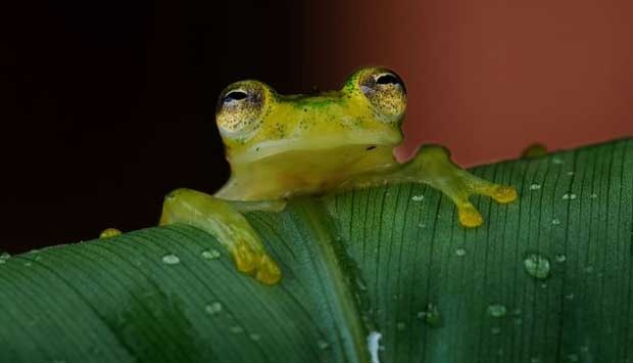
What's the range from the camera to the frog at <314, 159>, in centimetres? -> 7.2 cm
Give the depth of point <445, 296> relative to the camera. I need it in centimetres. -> 5.8 cm
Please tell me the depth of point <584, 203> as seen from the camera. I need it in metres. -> 0.060 m
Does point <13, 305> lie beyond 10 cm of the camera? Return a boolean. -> False
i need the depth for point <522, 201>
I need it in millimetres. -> 61 mm
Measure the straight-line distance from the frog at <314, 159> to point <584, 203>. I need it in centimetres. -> 1.6 cm
